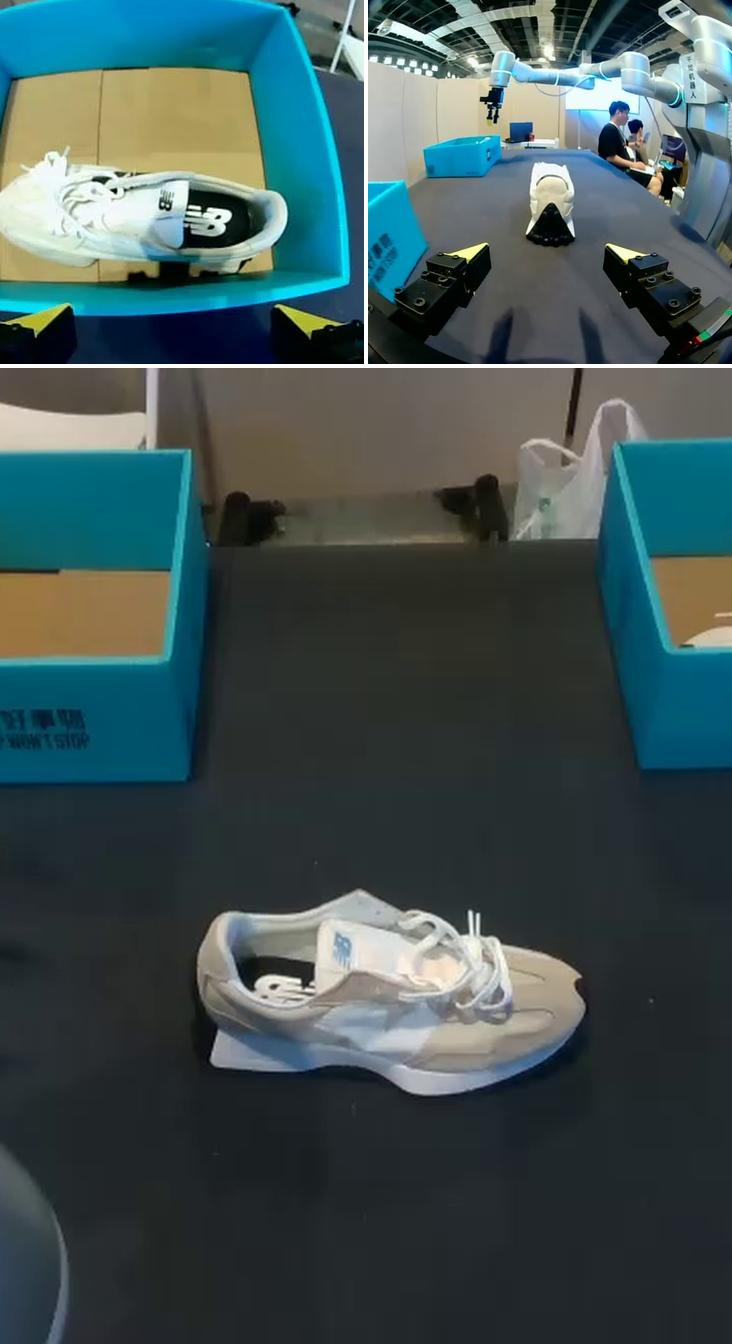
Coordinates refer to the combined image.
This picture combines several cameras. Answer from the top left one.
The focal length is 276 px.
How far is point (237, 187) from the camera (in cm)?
24.0
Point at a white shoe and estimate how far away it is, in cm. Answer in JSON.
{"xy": [144, 214], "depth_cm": 21.2}
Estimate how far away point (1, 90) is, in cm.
30.3
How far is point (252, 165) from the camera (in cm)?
34.1
